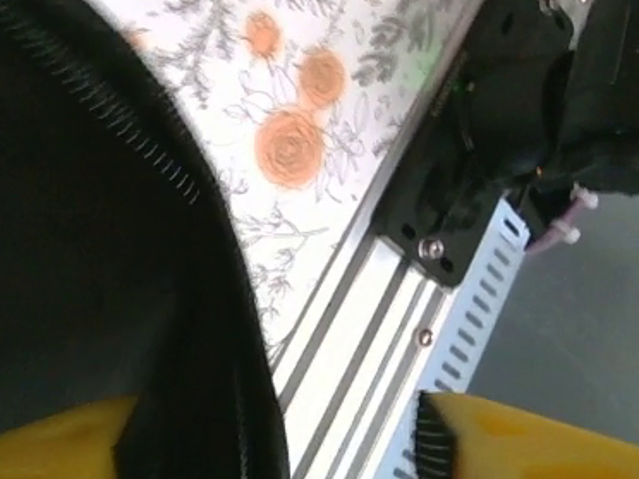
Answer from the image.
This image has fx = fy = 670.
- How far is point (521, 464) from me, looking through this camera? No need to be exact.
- 3 inches
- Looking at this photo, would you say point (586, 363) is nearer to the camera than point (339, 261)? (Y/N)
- N
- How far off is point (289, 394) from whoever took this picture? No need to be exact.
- 13 inches
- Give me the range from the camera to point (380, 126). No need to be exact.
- 14 inches
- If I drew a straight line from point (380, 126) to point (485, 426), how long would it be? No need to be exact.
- 11 inches
